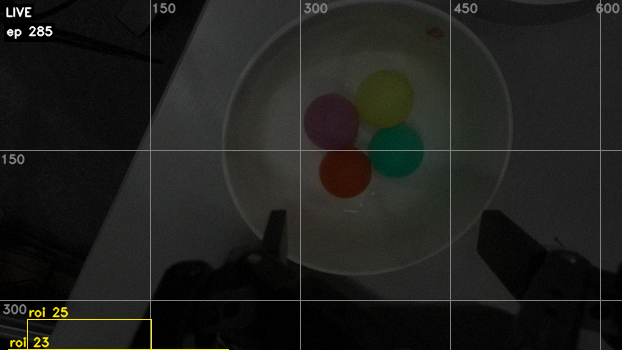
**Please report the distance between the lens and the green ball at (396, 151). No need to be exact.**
0.26 m

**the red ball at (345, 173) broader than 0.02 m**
Yes

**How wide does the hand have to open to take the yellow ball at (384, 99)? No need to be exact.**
0.04 m

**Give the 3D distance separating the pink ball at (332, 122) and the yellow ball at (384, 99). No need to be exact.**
0.04 m

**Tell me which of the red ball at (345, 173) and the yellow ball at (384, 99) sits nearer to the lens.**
The yellow ball

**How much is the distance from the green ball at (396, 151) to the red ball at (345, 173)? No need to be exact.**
0.04 m

